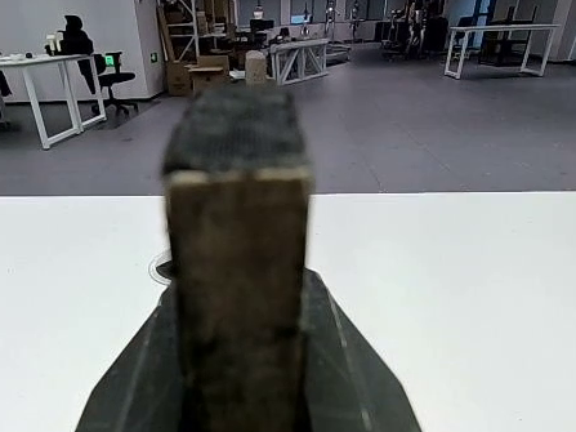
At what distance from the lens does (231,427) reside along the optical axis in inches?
2.21

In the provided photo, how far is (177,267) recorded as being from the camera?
5.2 centimetres

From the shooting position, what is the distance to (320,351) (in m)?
0.07

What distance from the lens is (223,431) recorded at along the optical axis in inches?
2.21

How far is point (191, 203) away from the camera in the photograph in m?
0.05
